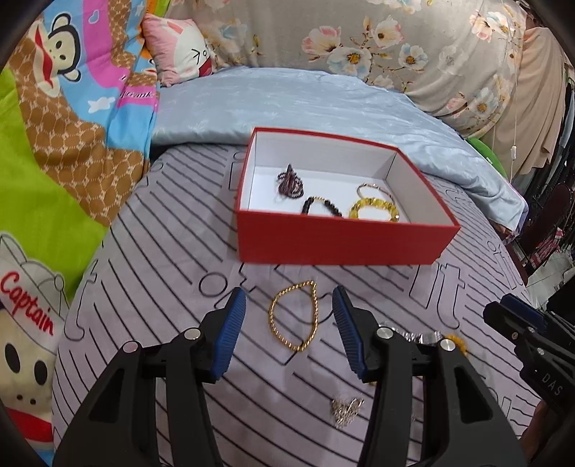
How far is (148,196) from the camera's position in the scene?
9.88 inches

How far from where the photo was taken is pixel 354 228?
17.5 cm

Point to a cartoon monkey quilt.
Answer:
[54,143]

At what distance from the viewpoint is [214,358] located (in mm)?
67

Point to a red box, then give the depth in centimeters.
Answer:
[337, 244], 19.1 centimeters

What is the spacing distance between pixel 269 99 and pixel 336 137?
0.973 feet

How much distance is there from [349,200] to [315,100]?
0.426 meters

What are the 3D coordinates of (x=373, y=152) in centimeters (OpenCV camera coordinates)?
(13.6, -12.8, 31.4)

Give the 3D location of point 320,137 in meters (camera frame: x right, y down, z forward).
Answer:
(0.048, -0.140, 0.298)

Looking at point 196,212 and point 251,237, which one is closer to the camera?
point 251,237

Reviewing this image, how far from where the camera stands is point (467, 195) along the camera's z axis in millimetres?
406

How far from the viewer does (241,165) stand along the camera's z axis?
0.324 m

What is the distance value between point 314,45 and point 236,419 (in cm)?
122.8

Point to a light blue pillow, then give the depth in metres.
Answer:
[316,104], 0.513 metres

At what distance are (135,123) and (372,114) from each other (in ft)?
2.016

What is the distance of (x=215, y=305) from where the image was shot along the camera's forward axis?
0.566ft

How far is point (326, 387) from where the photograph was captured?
5.45 inches

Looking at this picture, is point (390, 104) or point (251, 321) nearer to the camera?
point (251, 321)

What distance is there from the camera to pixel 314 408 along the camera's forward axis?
0.126 meters

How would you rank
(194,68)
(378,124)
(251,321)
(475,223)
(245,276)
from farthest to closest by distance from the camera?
1. (194,68)
2. (378,124)
3. (475,223)
4. (245,276)
5. (251,321)

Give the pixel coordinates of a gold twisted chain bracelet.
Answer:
(295, 316)
